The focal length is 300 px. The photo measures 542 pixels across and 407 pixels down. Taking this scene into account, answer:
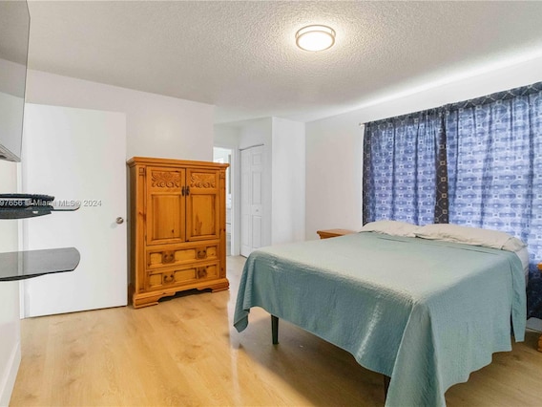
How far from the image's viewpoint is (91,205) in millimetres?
2950

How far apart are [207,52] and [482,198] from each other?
284 cm

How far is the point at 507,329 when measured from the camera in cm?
178

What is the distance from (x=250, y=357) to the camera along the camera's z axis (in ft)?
6.83

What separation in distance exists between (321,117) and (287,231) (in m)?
1.89

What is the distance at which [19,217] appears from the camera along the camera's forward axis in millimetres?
1097

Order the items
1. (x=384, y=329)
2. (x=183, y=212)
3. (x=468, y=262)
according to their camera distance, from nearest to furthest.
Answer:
(x=384, y=329), (x=468, y=262), (x=183, y=212)

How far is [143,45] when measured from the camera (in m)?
2.40

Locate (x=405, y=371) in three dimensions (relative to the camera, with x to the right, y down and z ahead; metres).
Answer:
(0.57, 0.71, 1.23)

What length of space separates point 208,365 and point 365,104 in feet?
11.5

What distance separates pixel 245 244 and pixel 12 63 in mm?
4405

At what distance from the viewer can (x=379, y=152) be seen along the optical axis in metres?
3.72

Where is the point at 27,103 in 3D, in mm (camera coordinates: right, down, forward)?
(-2176, -893, 2750)

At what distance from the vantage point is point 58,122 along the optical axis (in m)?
2.80

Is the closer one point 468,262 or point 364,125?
point 468,262

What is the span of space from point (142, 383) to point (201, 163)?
2194mm

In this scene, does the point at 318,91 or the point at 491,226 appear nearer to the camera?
the point at 491,226

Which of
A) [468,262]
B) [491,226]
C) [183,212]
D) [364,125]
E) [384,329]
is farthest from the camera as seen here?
[364,125]

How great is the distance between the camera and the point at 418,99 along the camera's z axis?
339 cm

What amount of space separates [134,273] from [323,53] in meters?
2.90

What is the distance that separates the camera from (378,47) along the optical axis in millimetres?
2327

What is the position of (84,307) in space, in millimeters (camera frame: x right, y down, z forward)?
(-1795, 1000, 2941)

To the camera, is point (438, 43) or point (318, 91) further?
point (318, 91)
